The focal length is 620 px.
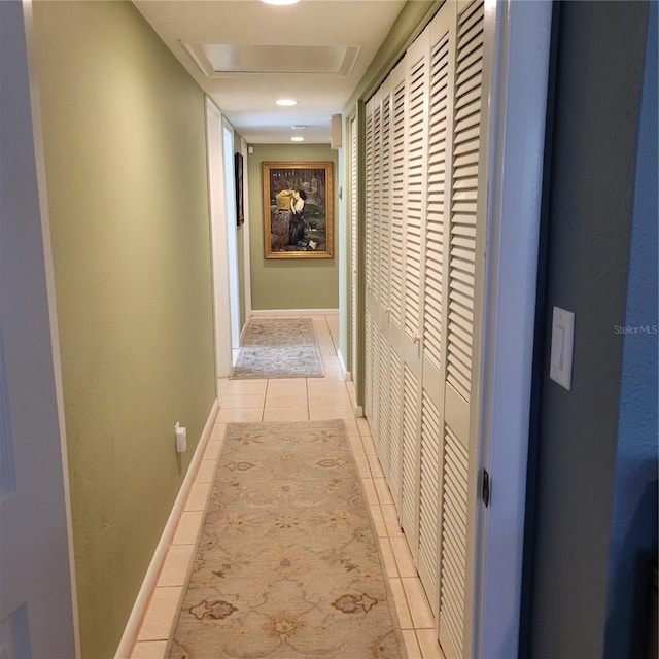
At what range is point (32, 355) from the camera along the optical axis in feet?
3.20

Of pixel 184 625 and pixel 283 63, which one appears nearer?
pixel 184 625

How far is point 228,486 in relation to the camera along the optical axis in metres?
3.24

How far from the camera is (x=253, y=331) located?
7129mm

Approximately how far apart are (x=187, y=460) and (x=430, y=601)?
1578 mm

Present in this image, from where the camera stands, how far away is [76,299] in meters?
1.61

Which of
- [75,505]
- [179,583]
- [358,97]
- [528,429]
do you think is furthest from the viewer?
[358,97]

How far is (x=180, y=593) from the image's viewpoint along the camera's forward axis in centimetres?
232

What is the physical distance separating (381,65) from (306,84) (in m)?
1.03

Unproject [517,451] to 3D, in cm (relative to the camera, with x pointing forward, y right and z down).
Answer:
(111, 34, 22)

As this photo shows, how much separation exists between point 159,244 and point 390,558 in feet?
5.33

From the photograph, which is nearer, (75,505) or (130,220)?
(75,505)

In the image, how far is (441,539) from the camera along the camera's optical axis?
77.5 inches

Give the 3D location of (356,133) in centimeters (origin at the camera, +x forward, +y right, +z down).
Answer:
(398, 18, -126)

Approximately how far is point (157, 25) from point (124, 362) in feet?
4.61

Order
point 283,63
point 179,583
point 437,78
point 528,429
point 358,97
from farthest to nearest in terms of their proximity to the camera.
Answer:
point 358,97 > point 283,63 > point 179,583 > point 437,78 > point 528,429

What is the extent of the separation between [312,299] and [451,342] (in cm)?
634

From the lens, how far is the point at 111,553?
190 centimetres

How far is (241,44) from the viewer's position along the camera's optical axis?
9.21 ft

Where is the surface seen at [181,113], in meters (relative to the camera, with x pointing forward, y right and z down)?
(3.17, -0.76, -1.11)

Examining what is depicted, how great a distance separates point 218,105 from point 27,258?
393cm

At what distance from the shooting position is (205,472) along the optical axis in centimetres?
343
